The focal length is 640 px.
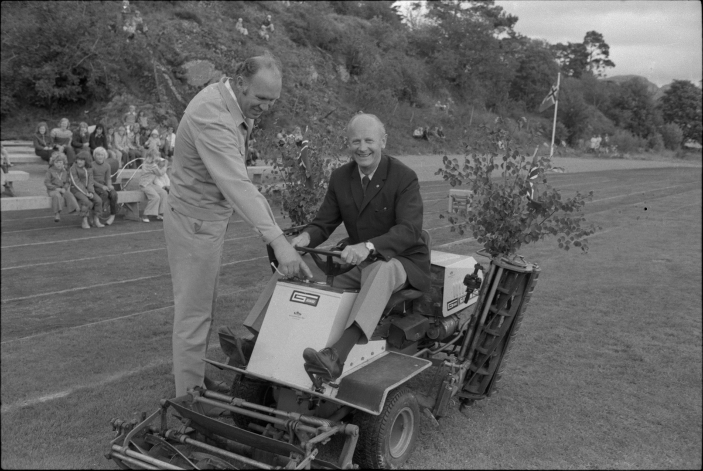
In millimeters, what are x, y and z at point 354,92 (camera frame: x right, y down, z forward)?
(201, -8908, 40188)

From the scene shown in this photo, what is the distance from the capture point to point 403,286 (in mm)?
4246

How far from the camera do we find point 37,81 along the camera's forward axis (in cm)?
2352

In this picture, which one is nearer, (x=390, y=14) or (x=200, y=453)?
(x=200, y=453)

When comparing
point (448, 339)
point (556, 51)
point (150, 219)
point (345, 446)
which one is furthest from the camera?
point (556, 51)

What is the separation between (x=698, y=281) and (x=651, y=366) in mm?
4009

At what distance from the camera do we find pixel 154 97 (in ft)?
84.8

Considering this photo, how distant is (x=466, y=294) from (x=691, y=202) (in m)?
15.8

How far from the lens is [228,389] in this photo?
4.40 m

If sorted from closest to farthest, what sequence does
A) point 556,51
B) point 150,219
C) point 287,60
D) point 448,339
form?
point 448,339, point 150,219, point 287,60, point 556,51

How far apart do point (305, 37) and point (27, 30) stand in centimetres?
2217

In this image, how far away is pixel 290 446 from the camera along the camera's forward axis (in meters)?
3.20

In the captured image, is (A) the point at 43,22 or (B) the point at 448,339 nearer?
(B) the point at 448,339

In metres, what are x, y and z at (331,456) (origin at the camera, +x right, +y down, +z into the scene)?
(-0.12, 1.34, 3.94)

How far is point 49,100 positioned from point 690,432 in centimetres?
2487

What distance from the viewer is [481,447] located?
4.07 meters

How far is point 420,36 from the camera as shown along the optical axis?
55.2m

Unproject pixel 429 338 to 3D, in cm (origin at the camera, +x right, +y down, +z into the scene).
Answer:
(59, 78, 489)

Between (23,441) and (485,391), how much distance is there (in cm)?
301

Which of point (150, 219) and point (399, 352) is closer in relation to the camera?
point (399, 352)

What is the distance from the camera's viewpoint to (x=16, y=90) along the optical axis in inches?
937

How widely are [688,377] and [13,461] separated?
4983mm

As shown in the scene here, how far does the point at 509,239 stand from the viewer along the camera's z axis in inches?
186
